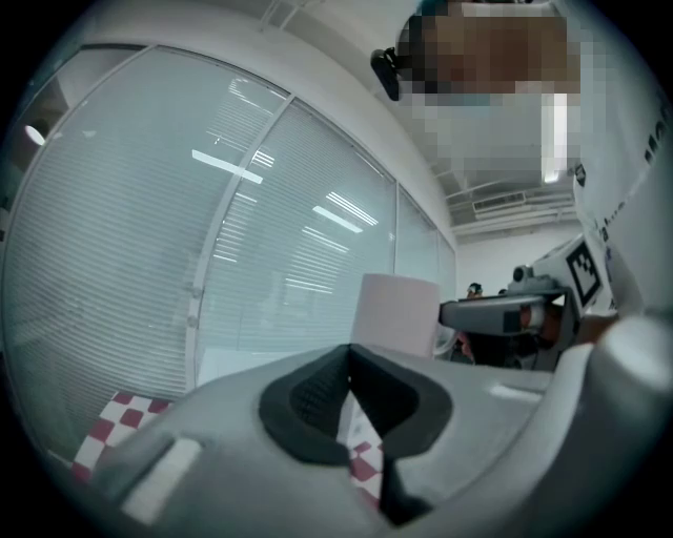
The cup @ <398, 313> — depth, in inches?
4.7 in
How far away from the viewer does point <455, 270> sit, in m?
2.719 m
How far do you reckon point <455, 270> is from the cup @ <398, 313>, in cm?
345.4 cm
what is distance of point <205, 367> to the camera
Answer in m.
0.347 m
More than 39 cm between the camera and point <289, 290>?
yes
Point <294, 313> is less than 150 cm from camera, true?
yes
